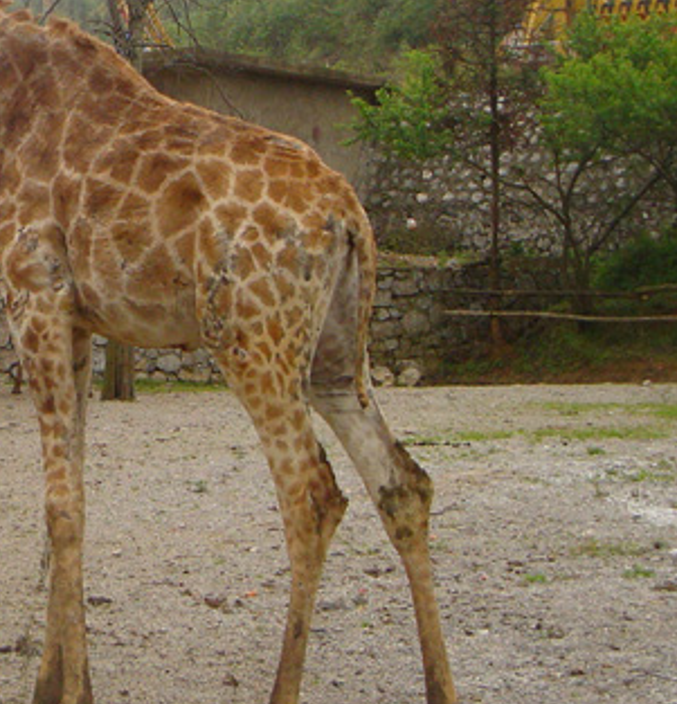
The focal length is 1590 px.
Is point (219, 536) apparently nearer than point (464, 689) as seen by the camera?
No

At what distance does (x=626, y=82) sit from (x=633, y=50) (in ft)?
3.94

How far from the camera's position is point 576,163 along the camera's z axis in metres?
24.1

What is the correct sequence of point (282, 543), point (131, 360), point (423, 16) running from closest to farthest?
1. point (282, 543)
2. point (131, 360)
3. point (423, 16)

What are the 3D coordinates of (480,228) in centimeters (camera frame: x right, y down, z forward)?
(232, -203, 2595)

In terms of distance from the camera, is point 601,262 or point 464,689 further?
point 601,262

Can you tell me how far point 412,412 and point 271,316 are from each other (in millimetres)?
10953

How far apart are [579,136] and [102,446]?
450 inches

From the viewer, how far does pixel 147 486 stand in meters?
11.8

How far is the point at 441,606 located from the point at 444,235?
18763mm

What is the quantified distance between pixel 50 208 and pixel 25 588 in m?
3.18

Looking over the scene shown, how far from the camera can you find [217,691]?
258 inches

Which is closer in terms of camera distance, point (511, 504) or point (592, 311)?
point (511, 504)

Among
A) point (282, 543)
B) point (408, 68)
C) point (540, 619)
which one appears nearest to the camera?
point (540, 619)

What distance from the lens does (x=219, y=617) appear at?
7.75m

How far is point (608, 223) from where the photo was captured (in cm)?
2457

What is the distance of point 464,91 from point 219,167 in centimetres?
1974

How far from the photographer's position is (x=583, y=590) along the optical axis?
812 centimetres

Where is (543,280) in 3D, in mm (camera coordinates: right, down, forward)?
(3215, -1136, 24993)

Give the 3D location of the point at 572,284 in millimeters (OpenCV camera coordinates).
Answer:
(3616, -1050, 24613)

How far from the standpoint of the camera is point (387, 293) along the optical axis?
24214 millimetres

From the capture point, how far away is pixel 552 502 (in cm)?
1039

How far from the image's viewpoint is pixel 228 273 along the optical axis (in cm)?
549
